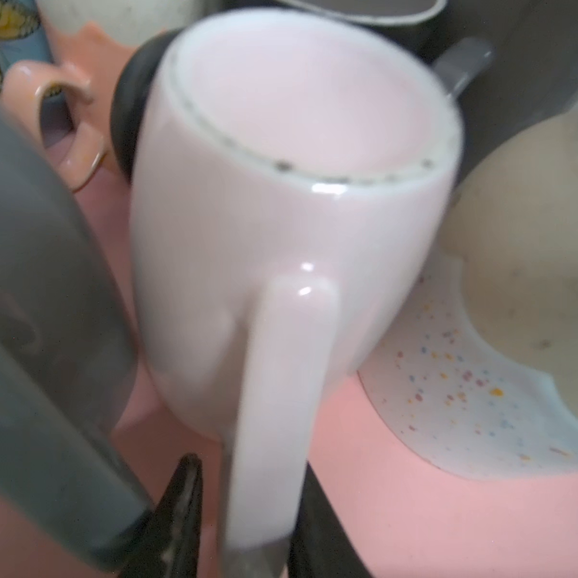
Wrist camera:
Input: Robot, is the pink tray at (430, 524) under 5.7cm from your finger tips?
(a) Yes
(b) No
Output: (b)
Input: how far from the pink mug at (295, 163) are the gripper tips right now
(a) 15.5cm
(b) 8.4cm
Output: (b)
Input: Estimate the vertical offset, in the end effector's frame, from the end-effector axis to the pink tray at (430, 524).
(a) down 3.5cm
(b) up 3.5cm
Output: (a)
